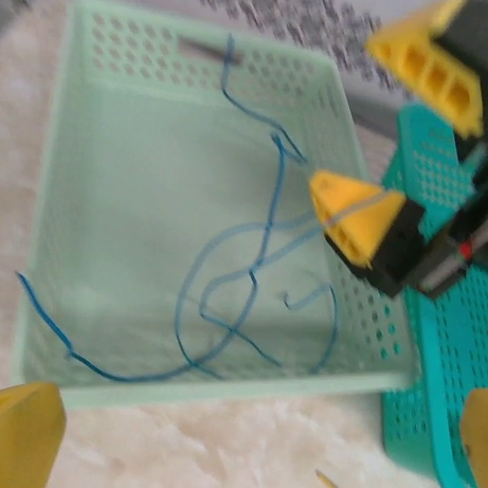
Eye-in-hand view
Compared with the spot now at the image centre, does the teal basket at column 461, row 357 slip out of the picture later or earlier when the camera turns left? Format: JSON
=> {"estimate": "earlier"}
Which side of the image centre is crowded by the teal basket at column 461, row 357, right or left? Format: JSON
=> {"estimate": "right"}
